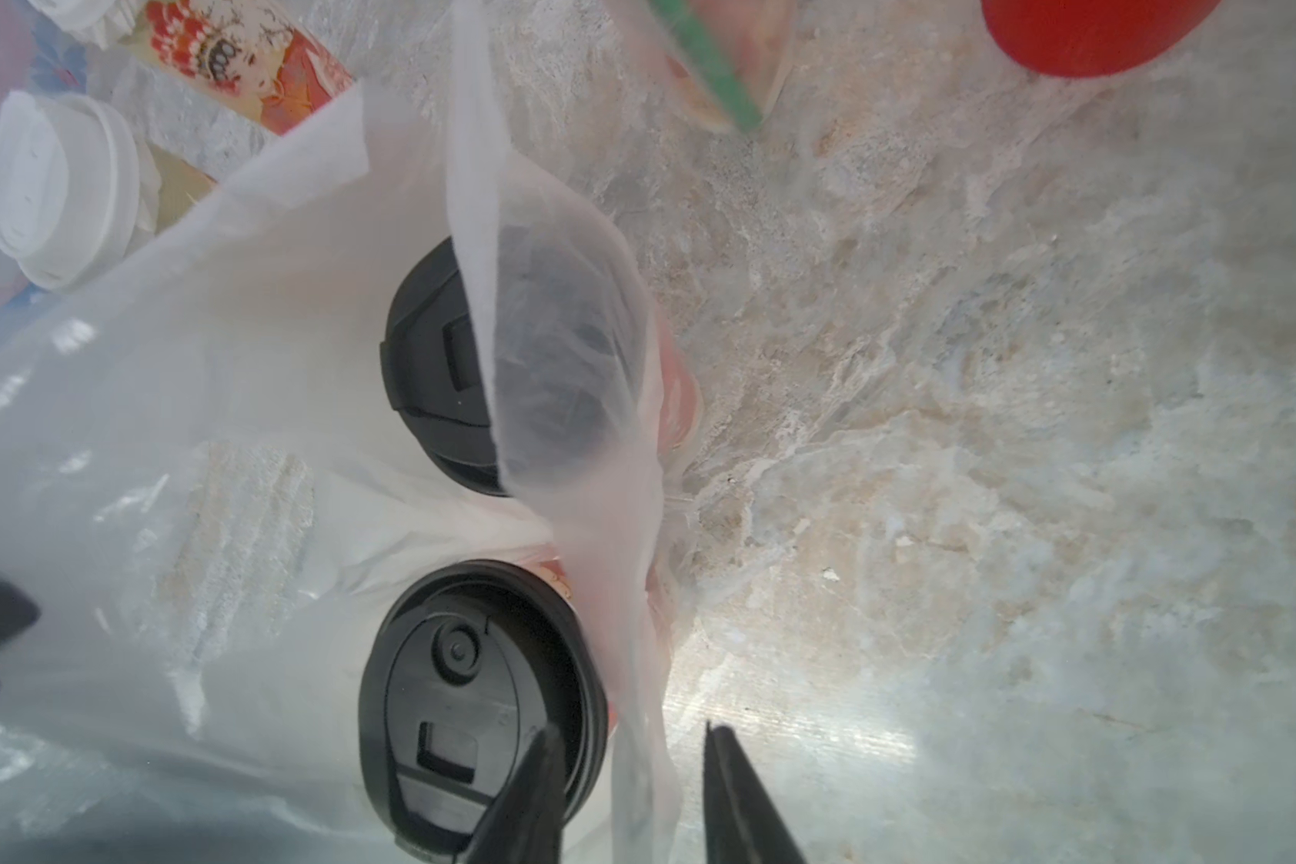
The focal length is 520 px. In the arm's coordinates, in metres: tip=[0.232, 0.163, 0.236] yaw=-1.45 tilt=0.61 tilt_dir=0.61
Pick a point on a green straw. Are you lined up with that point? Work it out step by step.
Green straw: at (704, 55)
Where the gripper would land if lowered straight down: (766, 579)
Offset right in the image: about -0.017 m
Offset up in the image: about 0.235 m
Image right, in the arm's axes = (cos(yaw), sin(yaw)) = (cos(-1.45), sin(-1.45)) = (0.121, -0.993)
Image up, in the arm's axes = (-sin(yaw), cos(yaw)) = (0.993, 0.121)
Move = offset right * image right + offset up * image up = -0.017 * (0.121, -0.993) + 0.235 * (0.993, 0.121) = (0.231, 0.045) m
New position = tip + move = (0.232, 0.163) + (0.231, 0.045) = (0.463, 0.208) m
Distance to move = sqrt(0.231^2 + 0.045^2) = 0.235 m
Lined up (within 0.02 m)? 0.235 >= 0.02, so no
